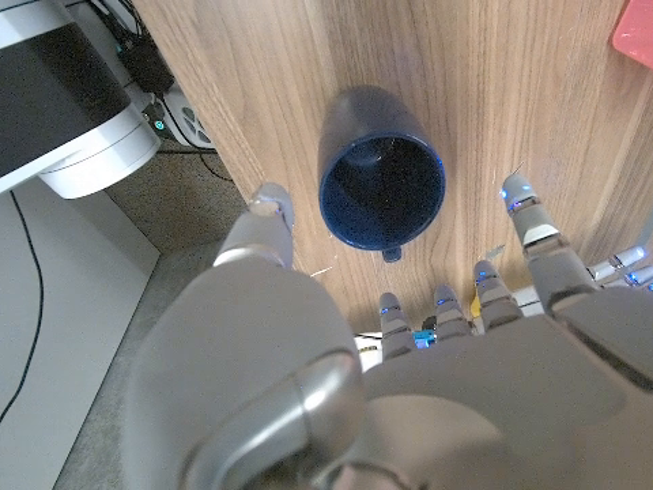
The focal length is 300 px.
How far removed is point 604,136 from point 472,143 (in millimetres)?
140

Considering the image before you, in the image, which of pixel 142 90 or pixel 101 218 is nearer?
pixel 142 90

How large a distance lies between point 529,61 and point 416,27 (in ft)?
0.334

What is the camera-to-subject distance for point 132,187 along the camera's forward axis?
1.353m

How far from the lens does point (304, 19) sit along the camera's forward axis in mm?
223

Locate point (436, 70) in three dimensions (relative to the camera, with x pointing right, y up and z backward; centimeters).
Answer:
(9.0, 13.0, -23.9)

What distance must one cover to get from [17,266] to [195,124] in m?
0.652

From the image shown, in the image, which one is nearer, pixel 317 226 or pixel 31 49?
pixel 317 226

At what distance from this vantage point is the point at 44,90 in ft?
1.336

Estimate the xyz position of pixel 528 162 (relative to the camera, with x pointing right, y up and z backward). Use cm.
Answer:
(21.1, 7.9, -29.0)

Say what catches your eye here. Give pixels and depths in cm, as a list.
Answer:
- cup (380,170): 27.1 cm

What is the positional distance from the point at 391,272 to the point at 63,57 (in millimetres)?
456

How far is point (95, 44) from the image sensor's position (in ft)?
2.398

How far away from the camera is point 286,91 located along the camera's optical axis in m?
0.252

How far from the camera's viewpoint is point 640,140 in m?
0.274

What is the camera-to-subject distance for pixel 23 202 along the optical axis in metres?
1.076

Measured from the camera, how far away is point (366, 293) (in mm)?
409

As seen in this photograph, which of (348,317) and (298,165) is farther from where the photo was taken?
(348,317)
